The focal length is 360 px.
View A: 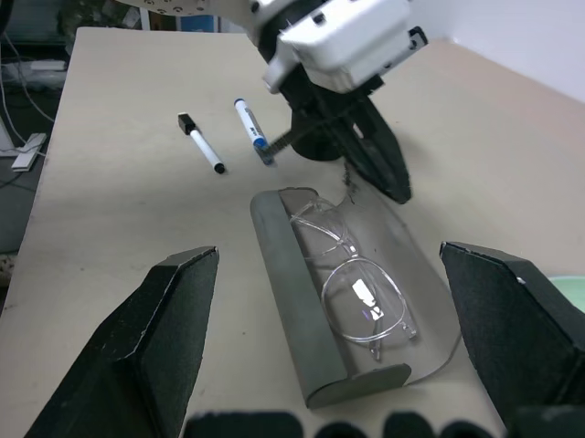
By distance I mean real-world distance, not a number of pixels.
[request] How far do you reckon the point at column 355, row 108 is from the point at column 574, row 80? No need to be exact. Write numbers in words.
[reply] Twenty-four inches
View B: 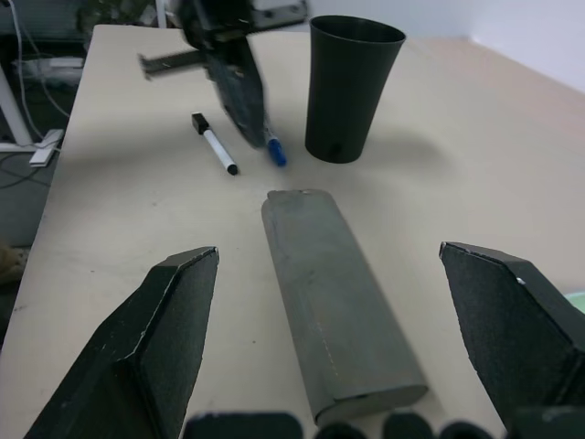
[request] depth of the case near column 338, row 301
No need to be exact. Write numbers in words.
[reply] Seven inches
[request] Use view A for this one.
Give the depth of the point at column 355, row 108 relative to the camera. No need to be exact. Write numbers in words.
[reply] Nine inches
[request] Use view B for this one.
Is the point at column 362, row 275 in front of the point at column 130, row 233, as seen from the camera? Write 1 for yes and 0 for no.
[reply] 1
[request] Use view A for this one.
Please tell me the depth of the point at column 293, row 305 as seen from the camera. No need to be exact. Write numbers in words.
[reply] Eight inches
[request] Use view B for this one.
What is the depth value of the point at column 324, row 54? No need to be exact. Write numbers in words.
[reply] Eleven inches
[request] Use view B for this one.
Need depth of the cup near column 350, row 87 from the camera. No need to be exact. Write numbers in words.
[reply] Eleven inches
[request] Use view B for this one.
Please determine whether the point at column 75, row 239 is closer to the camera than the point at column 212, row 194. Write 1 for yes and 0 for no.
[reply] 1
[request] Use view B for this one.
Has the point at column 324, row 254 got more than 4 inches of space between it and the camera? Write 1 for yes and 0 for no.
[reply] 1
